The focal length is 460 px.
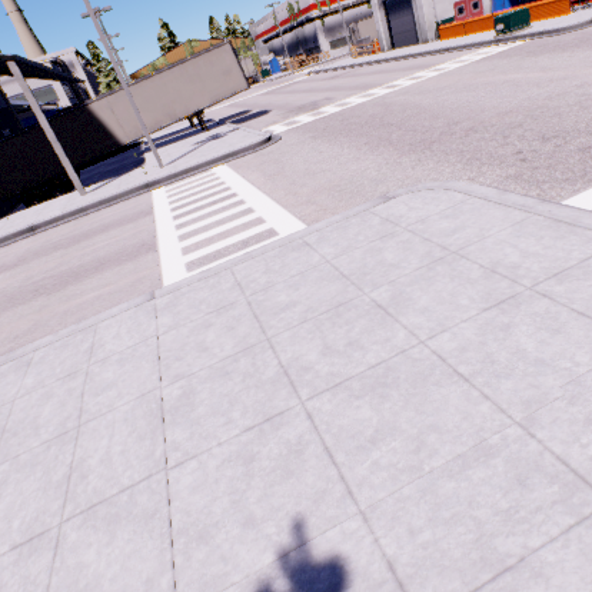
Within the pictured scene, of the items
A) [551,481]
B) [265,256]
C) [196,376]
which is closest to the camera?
[551,481]

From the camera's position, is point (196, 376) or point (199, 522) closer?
point (199, 522)

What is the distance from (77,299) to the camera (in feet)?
30.2

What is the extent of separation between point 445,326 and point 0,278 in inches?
490

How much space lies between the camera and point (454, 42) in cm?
3150

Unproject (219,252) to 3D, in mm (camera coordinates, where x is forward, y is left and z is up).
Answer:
(9049, 1470, 874)

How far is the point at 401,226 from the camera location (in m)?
6.70

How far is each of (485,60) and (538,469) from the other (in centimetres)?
2300

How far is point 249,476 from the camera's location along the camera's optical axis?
3.59m

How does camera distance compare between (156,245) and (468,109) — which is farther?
(468,109)

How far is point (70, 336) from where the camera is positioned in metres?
7.03

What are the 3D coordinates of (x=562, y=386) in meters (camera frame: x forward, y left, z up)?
(3.30, -1.98, -0.67)

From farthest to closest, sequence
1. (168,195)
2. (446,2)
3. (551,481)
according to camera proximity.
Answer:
(446,2)
(168,195)
(551,481)

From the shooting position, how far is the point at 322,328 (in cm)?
503

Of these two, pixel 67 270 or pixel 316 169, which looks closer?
pixel 67 270

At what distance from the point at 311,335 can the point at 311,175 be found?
26.3ft

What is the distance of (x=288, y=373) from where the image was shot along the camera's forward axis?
4527 mm

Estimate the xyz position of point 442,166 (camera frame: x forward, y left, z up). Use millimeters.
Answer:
(9334, -3098, 2734)

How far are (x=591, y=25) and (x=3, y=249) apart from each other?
86.7 ft

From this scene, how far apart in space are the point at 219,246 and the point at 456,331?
20.0ft

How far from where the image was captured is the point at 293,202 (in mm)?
10415

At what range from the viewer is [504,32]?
24.9m

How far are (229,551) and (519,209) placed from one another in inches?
208
